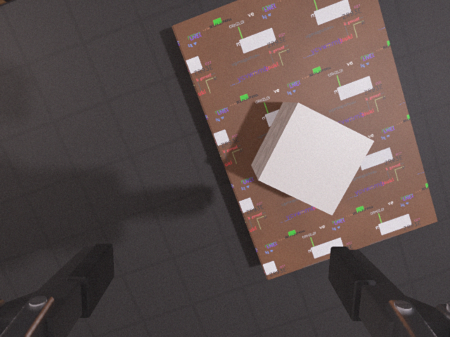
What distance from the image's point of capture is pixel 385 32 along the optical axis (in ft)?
0.785

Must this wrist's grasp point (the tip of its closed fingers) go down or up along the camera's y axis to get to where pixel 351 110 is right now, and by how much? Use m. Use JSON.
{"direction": "up", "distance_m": 0.077}

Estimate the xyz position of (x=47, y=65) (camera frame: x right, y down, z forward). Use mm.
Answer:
(-129, -76, 266)

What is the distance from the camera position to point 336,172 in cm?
20.7

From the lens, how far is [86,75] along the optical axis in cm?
26.8

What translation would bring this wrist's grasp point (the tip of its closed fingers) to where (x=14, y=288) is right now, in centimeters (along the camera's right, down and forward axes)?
(-17.1, 6.1, 15.0)

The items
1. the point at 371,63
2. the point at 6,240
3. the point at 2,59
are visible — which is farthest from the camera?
the point at 6,240

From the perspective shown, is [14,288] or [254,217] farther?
[14,288]

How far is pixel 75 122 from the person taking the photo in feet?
0.899

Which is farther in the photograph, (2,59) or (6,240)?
(6,240)

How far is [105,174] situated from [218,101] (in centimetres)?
10.6

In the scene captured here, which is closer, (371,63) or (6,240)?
(371,63)

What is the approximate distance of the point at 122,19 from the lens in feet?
0.856

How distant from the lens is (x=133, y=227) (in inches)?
11.43

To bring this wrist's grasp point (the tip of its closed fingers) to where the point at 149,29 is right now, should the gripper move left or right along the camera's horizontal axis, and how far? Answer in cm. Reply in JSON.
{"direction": "left", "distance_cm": 5.3}

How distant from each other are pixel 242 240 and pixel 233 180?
0.062 m

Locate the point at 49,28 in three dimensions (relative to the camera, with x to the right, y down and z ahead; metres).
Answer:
(-0.125, -0.100, 0.261)

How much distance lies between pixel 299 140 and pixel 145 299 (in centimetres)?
19.2

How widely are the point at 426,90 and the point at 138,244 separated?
0.251m

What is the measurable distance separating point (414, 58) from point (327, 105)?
0.083 metres

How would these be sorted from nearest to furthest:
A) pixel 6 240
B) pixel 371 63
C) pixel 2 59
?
pixel 371 63 < pixel 2 59 < pixel 6 240

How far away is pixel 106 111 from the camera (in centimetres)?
27.3

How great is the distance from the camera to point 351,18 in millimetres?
237

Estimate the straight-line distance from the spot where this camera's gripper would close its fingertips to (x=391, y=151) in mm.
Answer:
166

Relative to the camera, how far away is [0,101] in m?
0.270

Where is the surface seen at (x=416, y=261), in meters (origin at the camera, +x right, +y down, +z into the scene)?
(0.157, 0.076, 0.299)

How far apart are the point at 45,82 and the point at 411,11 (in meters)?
0.271
